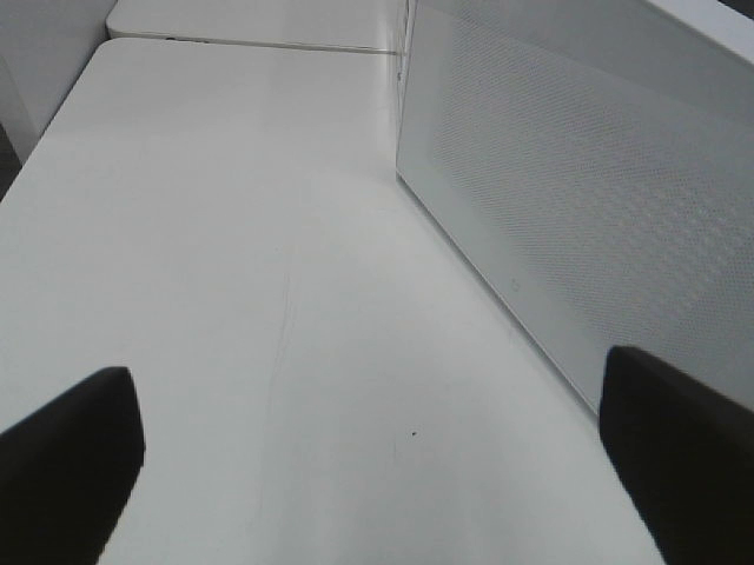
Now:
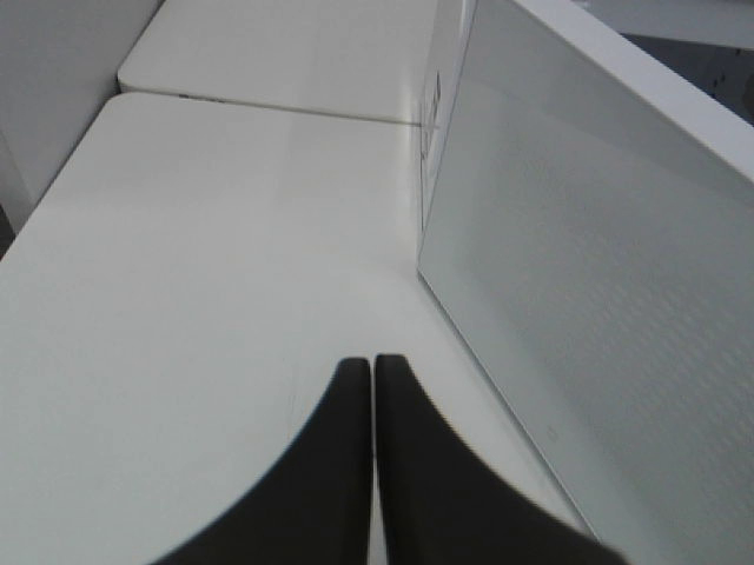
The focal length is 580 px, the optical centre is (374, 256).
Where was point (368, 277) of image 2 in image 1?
[350, 183]
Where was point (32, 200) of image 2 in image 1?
[36, 132]
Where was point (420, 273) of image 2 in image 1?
[399, 176]
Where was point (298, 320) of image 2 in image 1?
[289, 220]
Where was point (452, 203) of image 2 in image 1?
[421, 99]
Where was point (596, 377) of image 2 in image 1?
[545, 224]
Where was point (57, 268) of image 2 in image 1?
[65, 188]
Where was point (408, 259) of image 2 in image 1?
[387, 167]
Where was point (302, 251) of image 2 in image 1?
[289, 165]
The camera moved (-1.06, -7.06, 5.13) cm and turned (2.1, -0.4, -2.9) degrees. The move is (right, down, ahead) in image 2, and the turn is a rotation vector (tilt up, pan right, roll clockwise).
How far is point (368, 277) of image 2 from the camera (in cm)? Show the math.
Same point in image 1: (350, 183)
Lens distortion: small
Without the rotation = (350, 183) rotated by (-2.1, 0.4, 2.9) degrees = (357, 203)
Parallax in y = 203 - 277 = -74 px
Pixels from centre = 203 - 256 = -53 px
Depth = (focal length * move down - pixels from centre * move ahead) / parallax = (580 * (-7.06) - (-53) * 5.13) / (-74) = (-4094.8 - (-271.89)) / (-74) = -3822.91 / (-74) = 51.7 cm
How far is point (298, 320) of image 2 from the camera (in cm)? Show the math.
Same point in image 1: (289, 220)
Lens distortion: small
Without the rotation = (289, 220) rotated by (-2.1, 0.4, 2.9) degrees = (295, 237)
Parallax in y = 237 - 320 = -83 px
Pixels from centre = 237 - 256 = -19 px
Depth = (focal length * move down - pixels from centre * move ahead) / parallax = (580 * (-7.06) - (-19) * 5.13) / (-83) = (-4094.8 - (-97.47)) / (-83) = -3997.33 / (-83) = 48.2 cm
